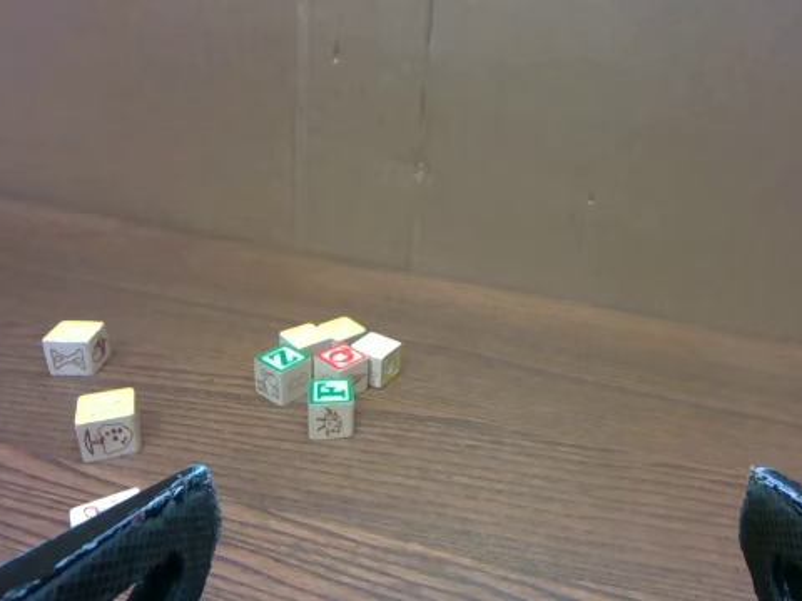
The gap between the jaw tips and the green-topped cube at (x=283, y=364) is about 339 mm.
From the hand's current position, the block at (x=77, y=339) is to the left.
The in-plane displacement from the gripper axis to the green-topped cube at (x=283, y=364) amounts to 145 mm to the left and 141 mm down.
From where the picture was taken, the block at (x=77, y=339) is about 399 mm away.
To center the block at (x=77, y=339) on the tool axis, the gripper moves 298 mm to the left and 122 mm down.
